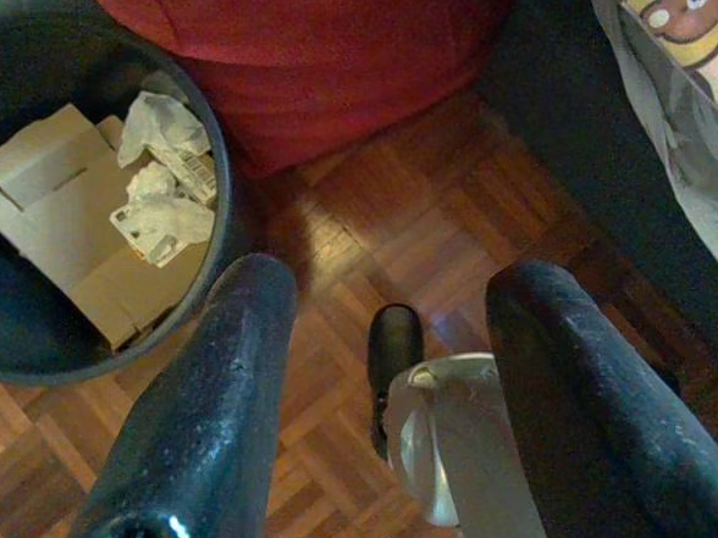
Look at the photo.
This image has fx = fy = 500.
Question: The spot at x=7, y=50 or the spot at x=67, y=473: which one is farther away from the camera?
Answer: the spot at x=67, y=473

Question: Depth to the black bin @ x=225, y=200, please.
Answer: approximately 391 mm

Question: Which sits closer to the camera, the spot at x=551, y=400 or the wooden floor @ x=365, y=211, in this frame?
Answer: the spot at x=551, y=400

Question: Please tell me the depth of the spot at x=17, y=534 as seen from the camera.
Answer: approximately 641 mm

